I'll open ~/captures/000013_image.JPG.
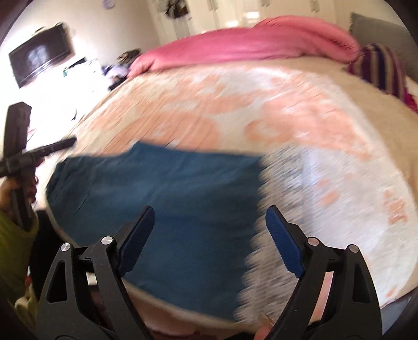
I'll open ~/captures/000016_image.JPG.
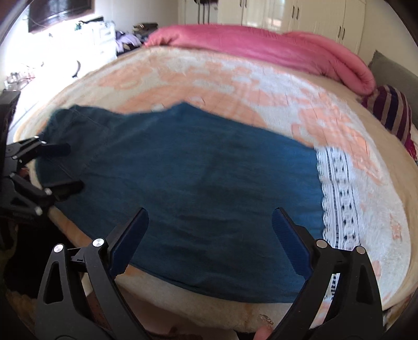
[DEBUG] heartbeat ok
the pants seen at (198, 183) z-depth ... 166 mm
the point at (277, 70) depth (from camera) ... 524 mm
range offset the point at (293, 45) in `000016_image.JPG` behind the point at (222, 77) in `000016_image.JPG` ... 204 mm
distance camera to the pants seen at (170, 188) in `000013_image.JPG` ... 214 mm
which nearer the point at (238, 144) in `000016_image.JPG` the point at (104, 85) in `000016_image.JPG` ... The point at (238, 144) in `000016_image.JPG`
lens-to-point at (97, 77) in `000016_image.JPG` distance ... 415 mm
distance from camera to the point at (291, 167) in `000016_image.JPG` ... 185 mm
